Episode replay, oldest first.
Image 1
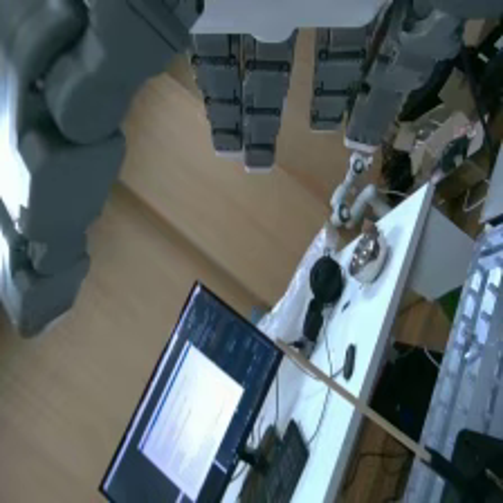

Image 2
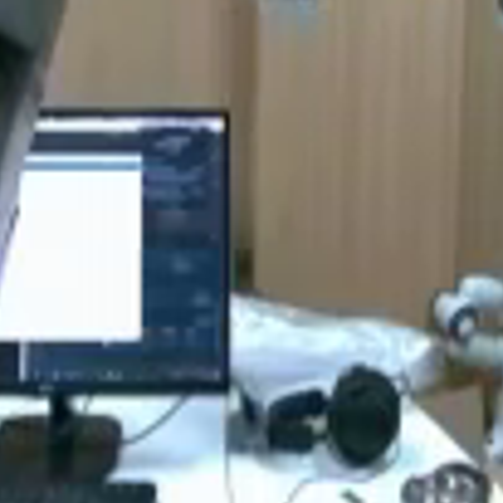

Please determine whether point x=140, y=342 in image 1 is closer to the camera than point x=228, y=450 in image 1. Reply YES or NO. NO
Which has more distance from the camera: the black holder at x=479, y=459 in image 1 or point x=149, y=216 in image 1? It would be point x=149, y=216 in image 1.
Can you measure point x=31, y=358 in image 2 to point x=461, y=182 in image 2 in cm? approx 252.8 centimetres
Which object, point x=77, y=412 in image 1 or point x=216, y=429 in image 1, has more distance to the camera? Point x=77, y=412 in image 1 is the farther one.
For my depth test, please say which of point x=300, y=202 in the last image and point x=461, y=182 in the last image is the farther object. I'd go with point x=461, y=182 in the last image.
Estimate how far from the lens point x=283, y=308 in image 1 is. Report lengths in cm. Looks like 101.5 centimetres.
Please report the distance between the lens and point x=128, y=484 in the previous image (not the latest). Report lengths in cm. About 88.9 centimetres.
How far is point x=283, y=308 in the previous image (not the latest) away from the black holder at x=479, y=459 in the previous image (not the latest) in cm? About 78.0 centimetres.
